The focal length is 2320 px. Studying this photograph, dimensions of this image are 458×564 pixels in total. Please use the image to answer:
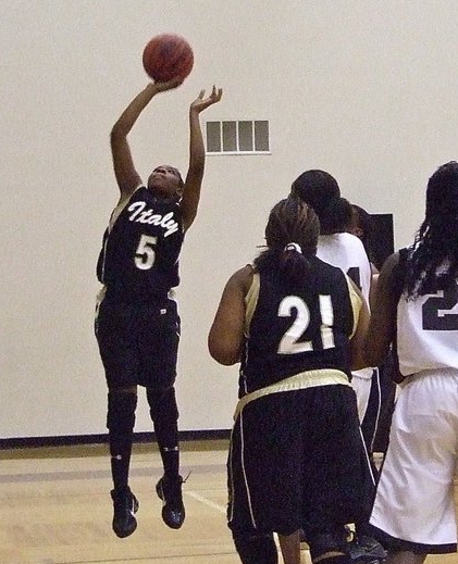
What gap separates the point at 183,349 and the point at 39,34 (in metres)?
2.99

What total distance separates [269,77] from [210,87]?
580mm

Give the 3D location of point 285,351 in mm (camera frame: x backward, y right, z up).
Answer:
(-7814, 191, -235)

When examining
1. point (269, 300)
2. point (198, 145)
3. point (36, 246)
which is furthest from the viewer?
point (36, 246)

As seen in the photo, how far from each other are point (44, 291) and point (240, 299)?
39.4 feet

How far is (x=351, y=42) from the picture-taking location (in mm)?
20589

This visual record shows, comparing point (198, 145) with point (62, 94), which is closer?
point (198, 145)

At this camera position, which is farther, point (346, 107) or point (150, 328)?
point (346, 107)

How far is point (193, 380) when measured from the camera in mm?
20125

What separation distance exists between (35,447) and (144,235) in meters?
9.41

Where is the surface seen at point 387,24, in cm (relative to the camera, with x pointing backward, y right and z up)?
(-2069, 142, 231)

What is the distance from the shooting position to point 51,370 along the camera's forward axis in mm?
19740

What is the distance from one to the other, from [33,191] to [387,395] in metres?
8.69

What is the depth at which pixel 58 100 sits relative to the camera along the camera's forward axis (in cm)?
1982

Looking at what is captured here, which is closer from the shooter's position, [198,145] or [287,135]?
[198,145]

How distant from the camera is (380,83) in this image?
2067 cm

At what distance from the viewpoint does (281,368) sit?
7.84 m

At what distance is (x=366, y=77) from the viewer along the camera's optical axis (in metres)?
20.6

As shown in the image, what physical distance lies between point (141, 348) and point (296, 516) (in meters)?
3.06

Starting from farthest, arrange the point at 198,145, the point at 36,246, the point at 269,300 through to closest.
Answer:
the point at 36,246 → the point at 198,145 → the point at 269,300

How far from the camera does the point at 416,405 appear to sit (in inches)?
270

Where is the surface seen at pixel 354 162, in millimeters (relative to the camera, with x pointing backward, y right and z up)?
(-20575, 1112, 1064)

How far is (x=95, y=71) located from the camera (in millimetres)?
19858
